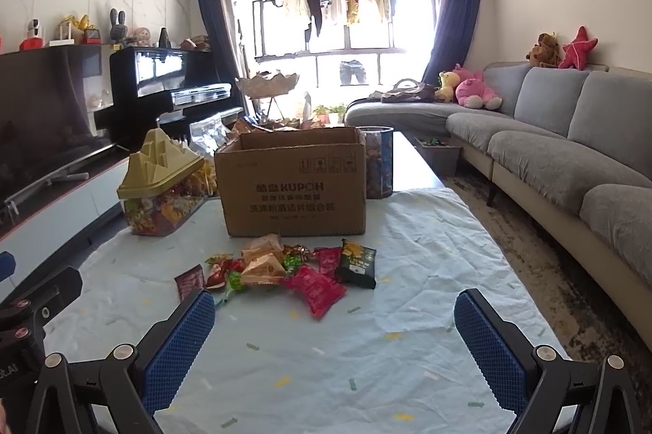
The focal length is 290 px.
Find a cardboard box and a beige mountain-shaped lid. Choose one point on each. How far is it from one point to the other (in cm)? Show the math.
Cardboard box: at (287, 183), depth: about 43.0 cm
Beige mountain-shaped lid: at (163, 161), depth: about 49.9 cm
Difference in the image plane: about 27.0 cm
Depth difference = 49.9 - 43.0 = 6.9 cm
Distance = sqrt(difference in the image plane^2 + depth difference^2) = sqrt(27.0^2 + 6.9^2) = 27.9 cm
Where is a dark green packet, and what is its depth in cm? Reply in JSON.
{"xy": [355, 269], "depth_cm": 34.9}
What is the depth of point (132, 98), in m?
1.53
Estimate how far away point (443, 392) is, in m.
0.20
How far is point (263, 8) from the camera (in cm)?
359.1
